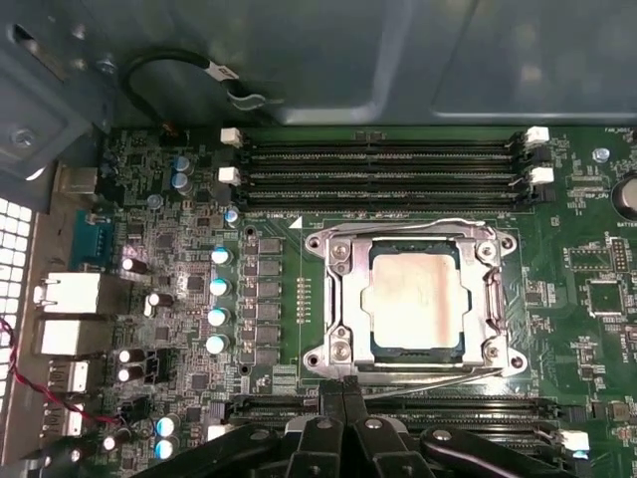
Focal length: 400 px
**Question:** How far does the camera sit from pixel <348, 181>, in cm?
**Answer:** 19.6 centimeters

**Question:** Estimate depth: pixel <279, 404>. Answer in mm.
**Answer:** 177 millimeters

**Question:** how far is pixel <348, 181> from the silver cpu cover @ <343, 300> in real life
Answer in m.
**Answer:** 0.058 meters

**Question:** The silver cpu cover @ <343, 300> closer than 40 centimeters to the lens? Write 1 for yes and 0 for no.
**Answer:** 1

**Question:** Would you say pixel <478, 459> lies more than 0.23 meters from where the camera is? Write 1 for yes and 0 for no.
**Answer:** 0

